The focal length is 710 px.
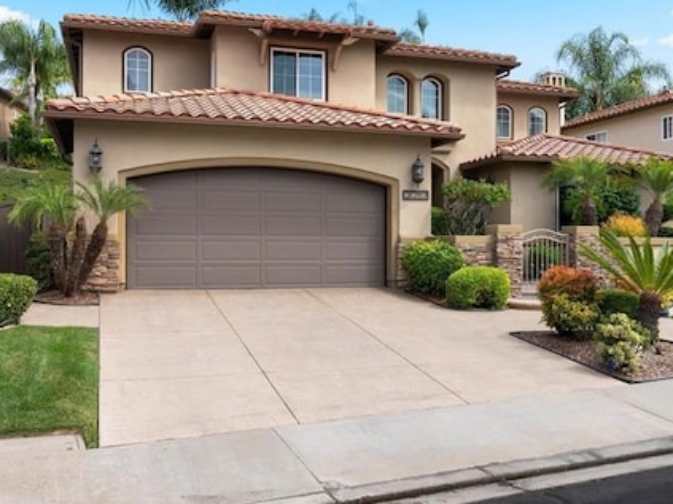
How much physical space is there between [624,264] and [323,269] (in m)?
7.27

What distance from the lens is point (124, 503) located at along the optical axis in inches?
210

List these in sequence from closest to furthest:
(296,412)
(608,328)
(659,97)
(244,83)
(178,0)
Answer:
(296,412) < (608,328) < (244,83) < (659,97) < (178,0)

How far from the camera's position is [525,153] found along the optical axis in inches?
816

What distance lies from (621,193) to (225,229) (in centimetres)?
1135

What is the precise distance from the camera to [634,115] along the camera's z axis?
29684mm

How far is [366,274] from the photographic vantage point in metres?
16.5

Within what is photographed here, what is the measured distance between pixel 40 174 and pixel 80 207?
2737 centimetres

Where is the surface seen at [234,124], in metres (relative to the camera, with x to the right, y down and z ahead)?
(-2.14, -2.68, 14.99)

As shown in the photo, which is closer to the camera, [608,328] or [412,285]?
[608,328]

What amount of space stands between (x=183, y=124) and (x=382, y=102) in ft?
28.0

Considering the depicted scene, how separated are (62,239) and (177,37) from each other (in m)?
9.28

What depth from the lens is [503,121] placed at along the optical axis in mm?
26084

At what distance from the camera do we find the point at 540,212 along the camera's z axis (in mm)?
21351

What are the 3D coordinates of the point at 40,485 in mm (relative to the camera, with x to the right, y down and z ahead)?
(-2306, 1822, 5591)

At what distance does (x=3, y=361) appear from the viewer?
829cm

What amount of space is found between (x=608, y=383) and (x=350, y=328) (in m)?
4.32

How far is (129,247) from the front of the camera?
14880mm

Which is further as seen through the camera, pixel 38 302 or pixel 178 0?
pixel 178 0

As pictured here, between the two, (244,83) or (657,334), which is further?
(244,83)

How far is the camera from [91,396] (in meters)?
7.71

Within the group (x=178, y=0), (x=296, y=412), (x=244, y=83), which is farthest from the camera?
(x=178, y=0)

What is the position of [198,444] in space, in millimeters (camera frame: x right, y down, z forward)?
(-1280, 1779, 6616)
